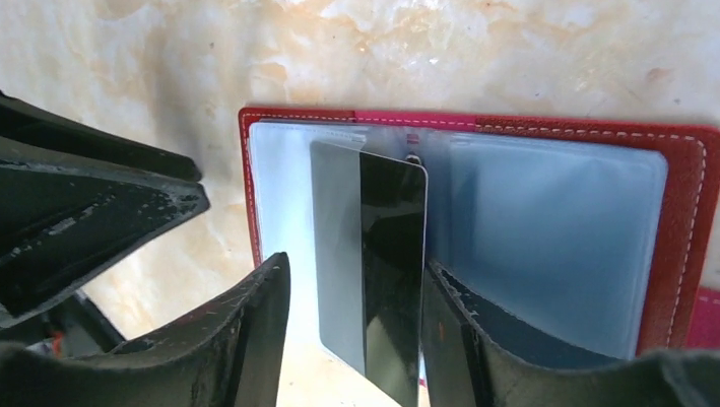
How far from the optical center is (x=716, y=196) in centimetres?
10.1

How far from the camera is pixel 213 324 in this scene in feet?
0.278

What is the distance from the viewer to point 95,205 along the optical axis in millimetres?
164

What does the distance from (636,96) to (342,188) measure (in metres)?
0.089

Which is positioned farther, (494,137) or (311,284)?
(311,284)

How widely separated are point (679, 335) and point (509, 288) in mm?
44

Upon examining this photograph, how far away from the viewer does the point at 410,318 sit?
143 millimetres

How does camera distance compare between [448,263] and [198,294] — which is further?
[198,294]

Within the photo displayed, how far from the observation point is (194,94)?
0.199 meters

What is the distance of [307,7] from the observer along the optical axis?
151mm

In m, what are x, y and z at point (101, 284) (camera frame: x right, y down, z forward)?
(-0.191, 0.060, 0.324)

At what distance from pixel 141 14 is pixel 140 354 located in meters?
0.189

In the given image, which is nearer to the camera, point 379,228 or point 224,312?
point 224,312

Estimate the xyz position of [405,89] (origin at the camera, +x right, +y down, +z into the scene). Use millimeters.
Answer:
(15, -36, 139)

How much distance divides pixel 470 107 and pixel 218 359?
0.097m

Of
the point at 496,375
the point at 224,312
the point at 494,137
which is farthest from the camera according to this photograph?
the point at 494,137

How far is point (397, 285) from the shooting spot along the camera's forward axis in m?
0.144

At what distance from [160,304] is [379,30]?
0.226 meters

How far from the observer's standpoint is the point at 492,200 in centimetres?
12.8

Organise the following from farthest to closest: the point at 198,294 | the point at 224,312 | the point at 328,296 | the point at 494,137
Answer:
1. the point at 198,294
2. the point at 328,296
3. the point at 494,137
4. the point at 224,312

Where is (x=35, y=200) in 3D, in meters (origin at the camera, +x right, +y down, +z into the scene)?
(-0.114, -0.001, 0.153)

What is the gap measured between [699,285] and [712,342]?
15mm

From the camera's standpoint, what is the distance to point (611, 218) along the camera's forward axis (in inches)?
4.37
